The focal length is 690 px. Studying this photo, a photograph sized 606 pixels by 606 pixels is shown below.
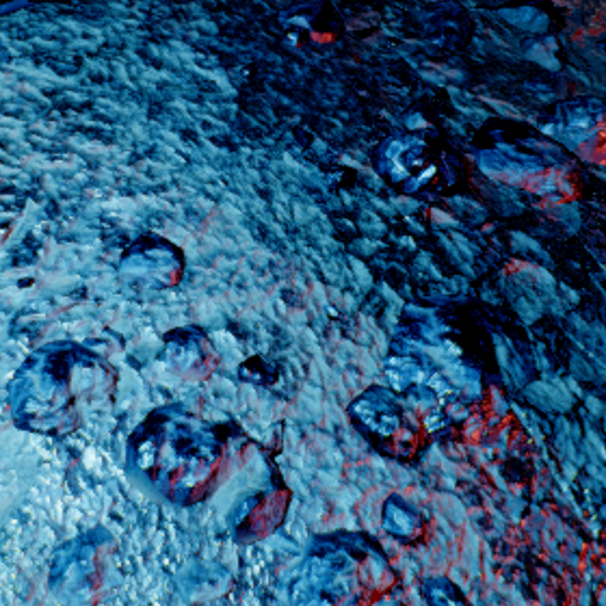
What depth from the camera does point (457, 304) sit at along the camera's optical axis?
1.61m

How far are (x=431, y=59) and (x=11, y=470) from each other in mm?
1718

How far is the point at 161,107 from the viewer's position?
5.45 ft

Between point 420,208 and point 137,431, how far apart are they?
92 cm

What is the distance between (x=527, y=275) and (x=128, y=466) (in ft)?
3.47

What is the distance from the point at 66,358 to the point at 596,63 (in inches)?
87.2

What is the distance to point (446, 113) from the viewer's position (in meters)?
2.05

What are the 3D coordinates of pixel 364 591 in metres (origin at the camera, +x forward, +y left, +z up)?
(1.20, -0.09, -0.42)

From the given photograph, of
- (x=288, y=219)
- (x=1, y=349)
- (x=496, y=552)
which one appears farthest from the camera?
(x=288, y=219)

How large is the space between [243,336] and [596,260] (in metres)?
1.02

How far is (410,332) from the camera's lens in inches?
60.3

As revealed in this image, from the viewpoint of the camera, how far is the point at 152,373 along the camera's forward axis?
130 centimetres

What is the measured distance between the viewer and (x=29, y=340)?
1.25m

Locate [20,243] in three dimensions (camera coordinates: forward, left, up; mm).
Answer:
(1344, 563, 124)

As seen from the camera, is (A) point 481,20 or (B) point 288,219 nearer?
(B) point 288,219

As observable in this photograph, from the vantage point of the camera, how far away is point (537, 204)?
193cm

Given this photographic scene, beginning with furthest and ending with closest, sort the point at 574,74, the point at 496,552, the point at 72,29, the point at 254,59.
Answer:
1. the point at 574,74
2. the point at 254,59
3. the point at 72,29
4. the point at 496,552

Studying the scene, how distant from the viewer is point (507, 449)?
1473 millimetres

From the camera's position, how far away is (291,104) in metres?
1.83

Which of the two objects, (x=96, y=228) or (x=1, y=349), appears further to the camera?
(x=96, y=228)

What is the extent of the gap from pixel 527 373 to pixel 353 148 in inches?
27.1

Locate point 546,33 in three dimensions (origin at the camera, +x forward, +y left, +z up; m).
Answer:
(2.40, -0.87, 0.97)

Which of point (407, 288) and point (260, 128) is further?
point (260, 128)
